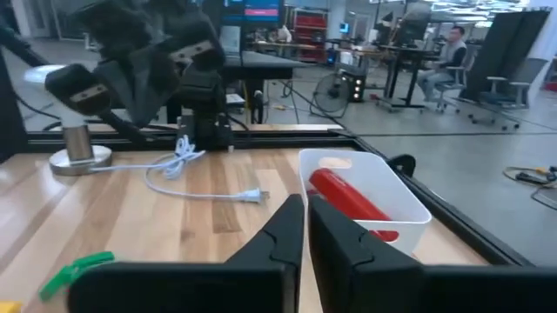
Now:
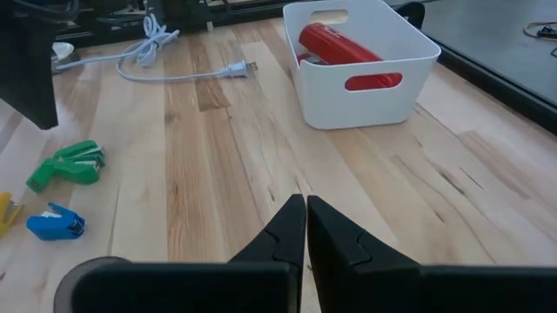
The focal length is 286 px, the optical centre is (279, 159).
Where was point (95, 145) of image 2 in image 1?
[113, 257]
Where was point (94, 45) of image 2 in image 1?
[126, 151]
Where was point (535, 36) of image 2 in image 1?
[514, 178]
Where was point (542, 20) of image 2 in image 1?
[519, 165]
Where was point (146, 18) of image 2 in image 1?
[180, 139]
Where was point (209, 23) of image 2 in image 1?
[231, 146]
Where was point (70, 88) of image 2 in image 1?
[99, 190]
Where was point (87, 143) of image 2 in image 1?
[104, 254]
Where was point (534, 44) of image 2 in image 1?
[515, 186]
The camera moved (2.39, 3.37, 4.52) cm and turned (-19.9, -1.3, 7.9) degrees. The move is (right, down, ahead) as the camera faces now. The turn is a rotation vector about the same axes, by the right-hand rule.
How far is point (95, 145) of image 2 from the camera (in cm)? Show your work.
Same point in image 1: (113, 257)
Lens distortion: small
Corrected for the turn = (113, 257) rotated by (19.9, 1.3, -7.9) degrees = (139, 173)
Shift in x = 139 - 95 = 44 px
Pixels from centre = 139 - 279 = -140 px
Depth = (focal length * move right - pixels from centre * move ahead) / shift = (286 * 2.39 - (-140) * 4.52) / 44 = (683.54 - (-632.8)) / 44 = 1316.34 / 44 = 29.9 cm
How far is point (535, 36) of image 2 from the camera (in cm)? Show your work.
Same point in image 1: (514, 178)
Lens distortion: small
Corrected for the turn = (514, 178) rotated by (19.9, 1.3, -7.9) degrees = (533, 40)
Shift in y = 40 - 36 = 4 px, too small to triangulate
Estimated depth ~ 261.5 cm
